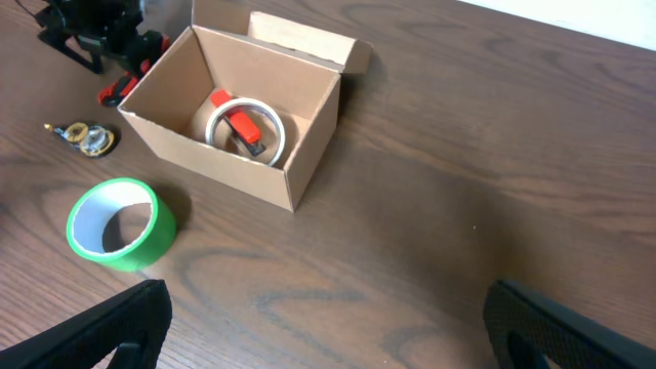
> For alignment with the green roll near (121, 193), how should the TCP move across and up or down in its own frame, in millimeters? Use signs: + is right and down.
[-228, 92]
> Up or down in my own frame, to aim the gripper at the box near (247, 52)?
up
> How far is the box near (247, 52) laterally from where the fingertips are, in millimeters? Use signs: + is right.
-94
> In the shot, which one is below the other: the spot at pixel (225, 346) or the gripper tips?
The spot at pixel (225, 346)
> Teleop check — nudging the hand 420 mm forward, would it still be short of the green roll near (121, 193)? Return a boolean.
False
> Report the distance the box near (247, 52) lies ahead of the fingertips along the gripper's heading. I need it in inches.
13.7
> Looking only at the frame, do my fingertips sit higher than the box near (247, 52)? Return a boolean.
False
